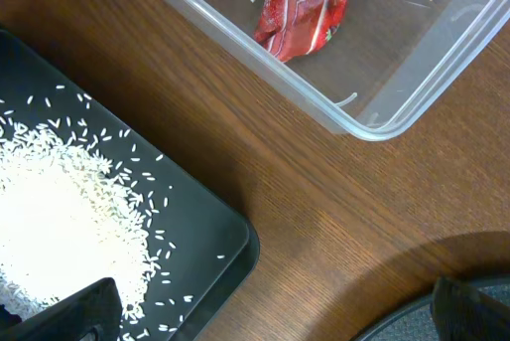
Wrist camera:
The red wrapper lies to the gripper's right.
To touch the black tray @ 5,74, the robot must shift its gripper 20.2 cm to the left, 3.9 cm up and 17.5 cm forward.
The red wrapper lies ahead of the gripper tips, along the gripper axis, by 16.9 cm.
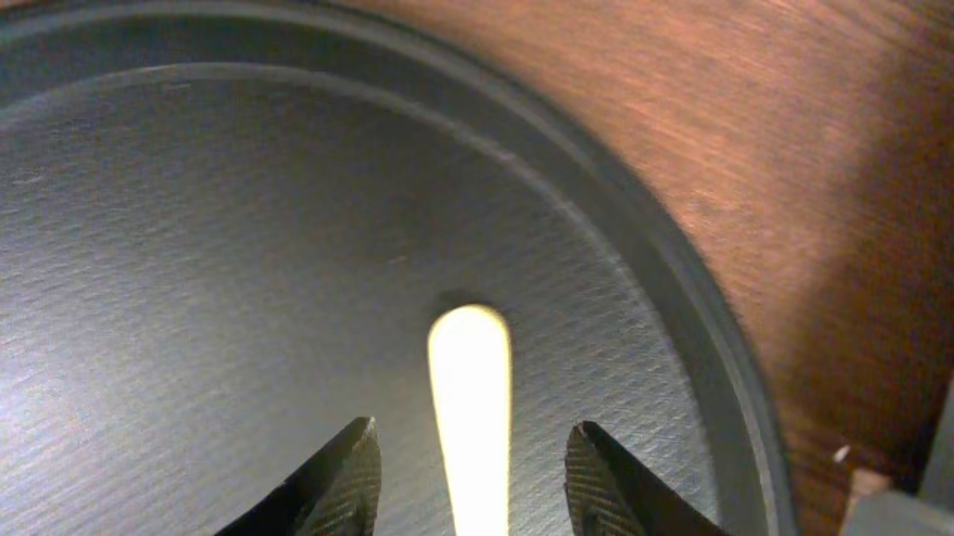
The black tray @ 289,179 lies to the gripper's left.
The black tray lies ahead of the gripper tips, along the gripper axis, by 8.7 cm.
